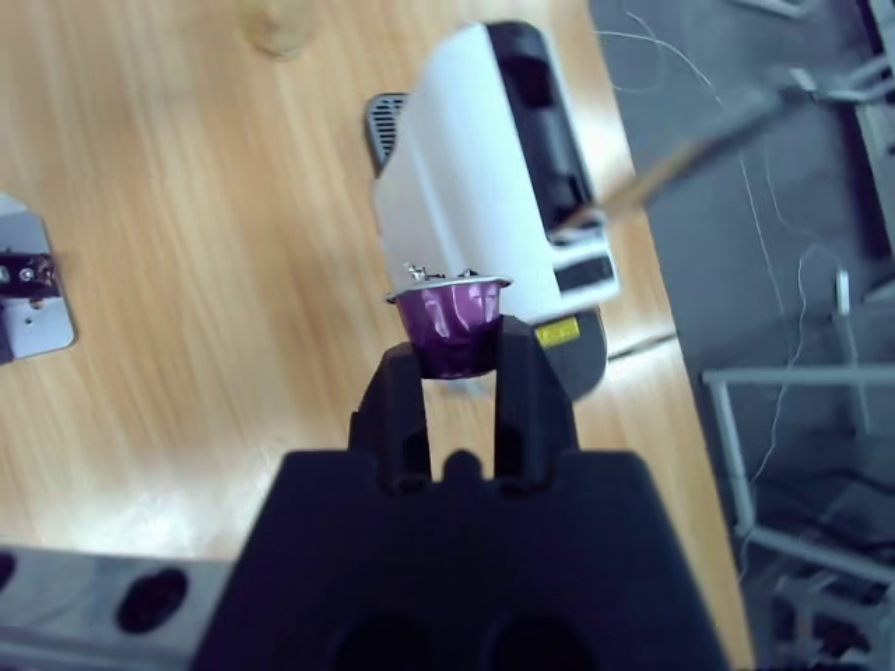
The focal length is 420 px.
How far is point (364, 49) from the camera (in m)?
0.449
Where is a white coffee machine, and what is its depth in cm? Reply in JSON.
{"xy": [490, 155], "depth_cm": 26.9}
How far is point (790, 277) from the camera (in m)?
2.150
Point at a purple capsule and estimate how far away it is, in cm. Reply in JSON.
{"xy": [450, 322], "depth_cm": 11.3}
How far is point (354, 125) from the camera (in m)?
0.438
